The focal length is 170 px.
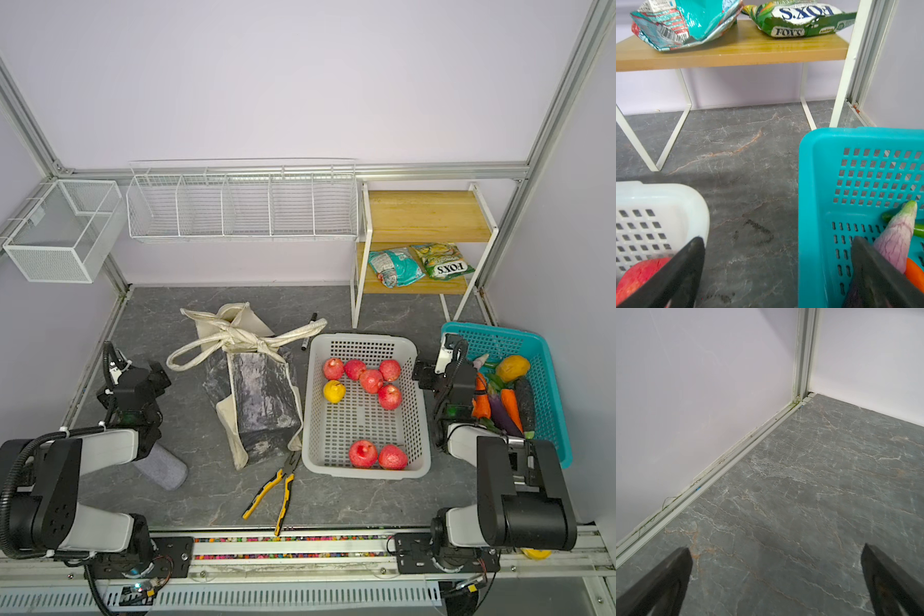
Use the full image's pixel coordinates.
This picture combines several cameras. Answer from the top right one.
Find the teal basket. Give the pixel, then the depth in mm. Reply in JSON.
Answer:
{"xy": [810, 187], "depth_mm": 135}

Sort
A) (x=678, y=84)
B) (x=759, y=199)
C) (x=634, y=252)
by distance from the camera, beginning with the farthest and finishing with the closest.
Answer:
(x=678, y=84)
(x=759, y=199)
(x=634, y=252)

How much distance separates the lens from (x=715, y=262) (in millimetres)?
200

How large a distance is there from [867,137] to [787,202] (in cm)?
13.1

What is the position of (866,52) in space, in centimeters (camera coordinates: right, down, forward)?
(22.6, -22.2, 38.8)

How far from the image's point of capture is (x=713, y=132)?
0.362 metres

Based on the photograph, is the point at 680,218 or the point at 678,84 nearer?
the point at 680,218

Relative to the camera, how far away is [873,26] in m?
0.359

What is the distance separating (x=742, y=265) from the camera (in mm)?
196

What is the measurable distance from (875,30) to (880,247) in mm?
407

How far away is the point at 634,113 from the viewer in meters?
0.445

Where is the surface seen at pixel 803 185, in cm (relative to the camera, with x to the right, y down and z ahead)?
(2.7, 2.3, 13.6)

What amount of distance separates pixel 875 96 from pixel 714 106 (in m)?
0.399

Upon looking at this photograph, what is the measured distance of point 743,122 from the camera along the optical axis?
1.253 ft

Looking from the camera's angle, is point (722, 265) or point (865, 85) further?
point (865, 85)

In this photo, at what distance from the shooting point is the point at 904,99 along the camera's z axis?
331 mm

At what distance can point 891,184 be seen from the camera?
198 mm

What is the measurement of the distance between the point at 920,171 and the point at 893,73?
26.1cm
